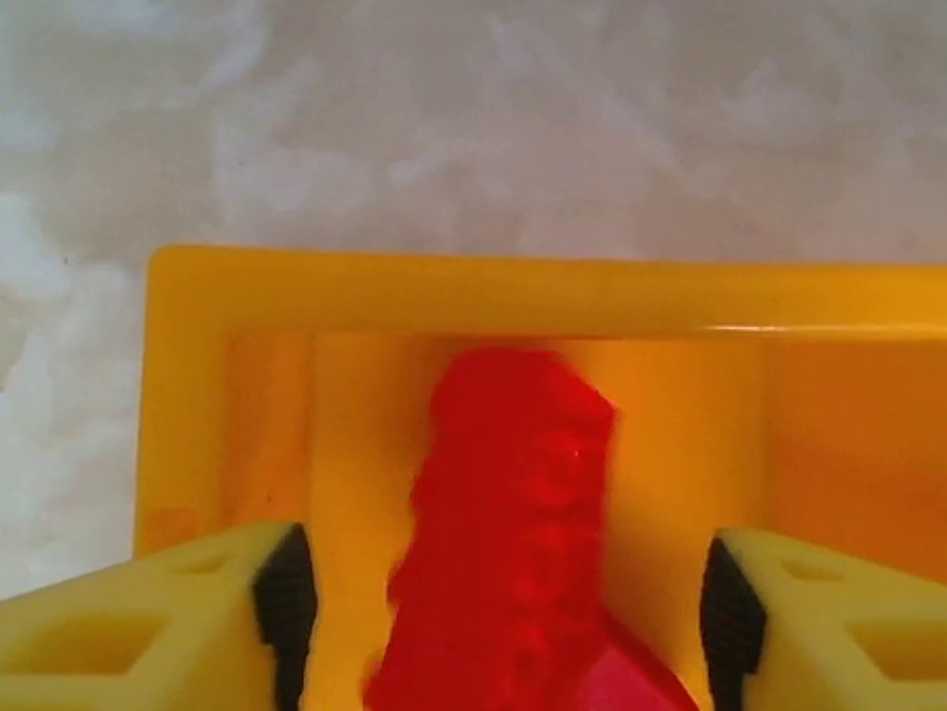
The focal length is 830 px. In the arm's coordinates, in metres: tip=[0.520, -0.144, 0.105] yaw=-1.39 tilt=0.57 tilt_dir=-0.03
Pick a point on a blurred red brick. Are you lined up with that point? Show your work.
Blurred red brick: at (505, 551)
Going straight down, the gripper lands at: (476, 504)
Offset right in the picture ≈ 0.005 m
Offset up in the picture ≈ -0.007 m
Picture right, in the arm's axes = (cos(yaw), sin(yaw)) = (cos(-1.39), sin(-1.39)) = (0.180, -0.984)
Picture up, in the arm's axes = (-sin(yaw), cos(yaw)) = (0.984, 0.180)
Move = offset right × picture right + offset up × picture up = 0.005 × (0.180, -0.984) + (-0.007) × (0.984, 0.180) = (-0.006, -0.006) m
Goal = tip + move = (0.520, -0.144) + (-0.006, -0.006) = (0.514, -0.150) m
Distance to move = √((-0.006)² + (-0.006)²) = 0.008 m
Lined up (within 0.02 m)? 0.008 < 0.02, so yes
